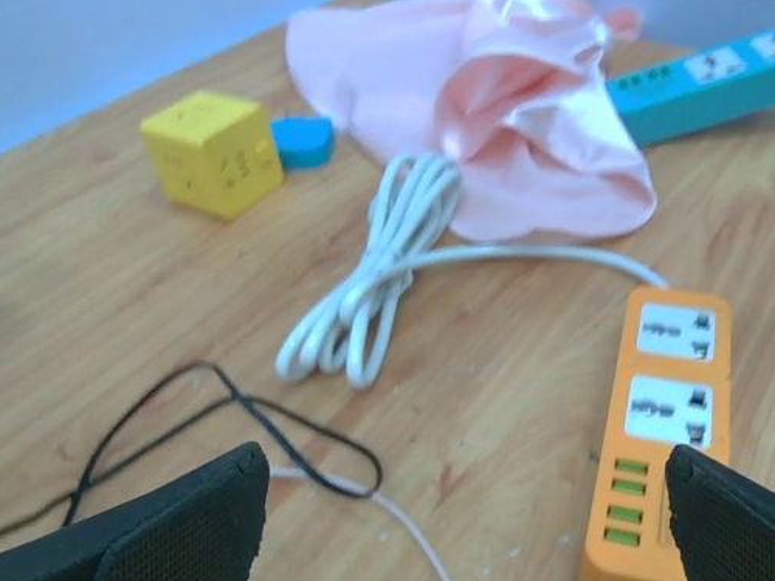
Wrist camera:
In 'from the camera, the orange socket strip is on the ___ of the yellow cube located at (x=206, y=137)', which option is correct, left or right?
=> right
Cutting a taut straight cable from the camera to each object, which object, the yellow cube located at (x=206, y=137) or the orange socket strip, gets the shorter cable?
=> the orange socket strip
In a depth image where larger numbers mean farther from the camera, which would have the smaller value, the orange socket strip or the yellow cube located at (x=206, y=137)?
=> the orange socket strip
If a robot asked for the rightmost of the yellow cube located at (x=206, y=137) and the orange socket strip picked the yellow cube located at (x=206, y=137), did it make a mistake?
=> yes
